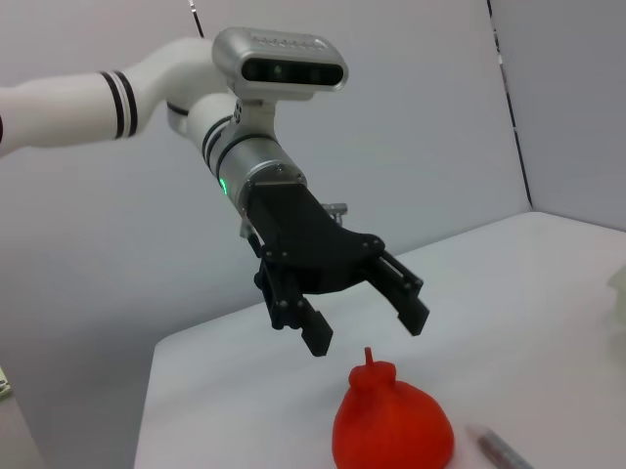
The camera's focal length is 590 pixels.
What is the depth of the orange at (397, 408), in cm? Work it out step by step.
Physical size ≈ 7.0 cm
Edge pixels: (338, 408), (441, 408)
Size in the image = 441 − 338 = 103 px
Depth = focal length × physical size / size in the image = 590 × 7.0 / 103 = 40.1 cm
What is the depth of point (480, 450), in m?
0.415
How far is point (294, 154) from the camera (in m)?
0.849
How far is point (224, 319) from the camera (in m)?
0.846
